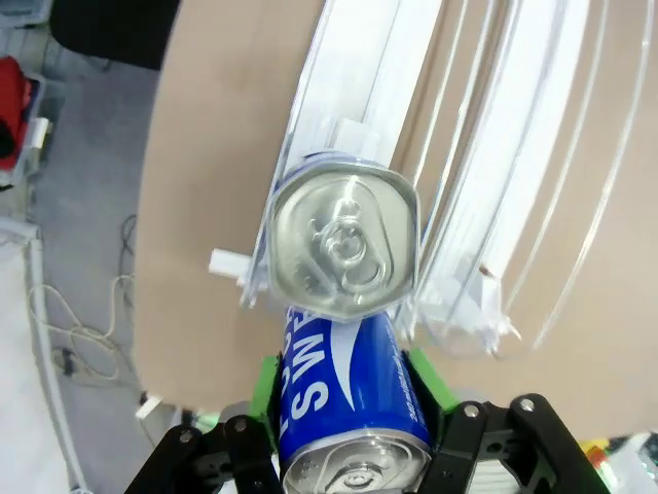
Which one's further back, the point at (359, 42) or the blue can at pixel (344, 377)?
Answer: point at (359, 42)
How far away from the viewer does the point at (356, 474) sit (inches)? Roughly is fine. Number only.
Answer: 4
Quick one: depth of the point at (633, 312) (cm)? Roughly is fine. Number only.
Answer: 32
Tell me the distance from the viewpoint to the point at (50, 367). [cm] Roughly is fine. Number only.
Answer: 132
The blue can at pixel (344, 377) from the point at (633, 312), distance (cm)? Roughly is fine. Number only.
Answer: 39
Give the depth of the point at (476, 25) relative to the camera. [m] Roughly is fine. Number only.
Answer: 0.20
